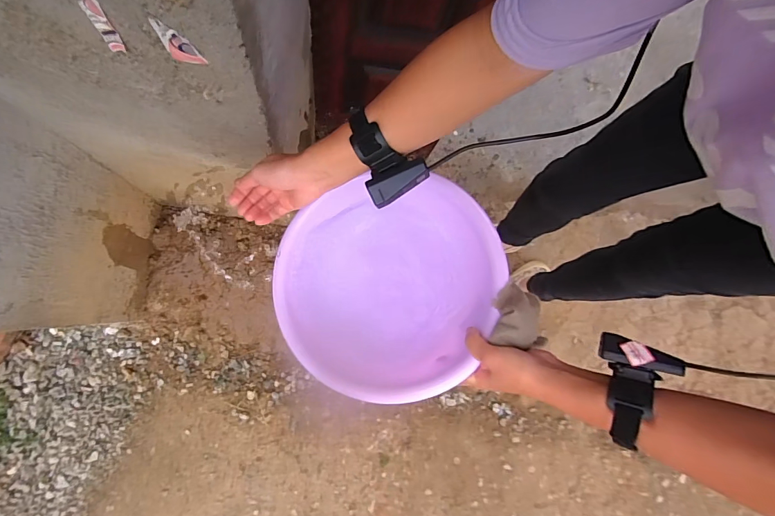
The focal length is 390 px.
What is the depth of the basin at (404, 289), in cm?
58.0
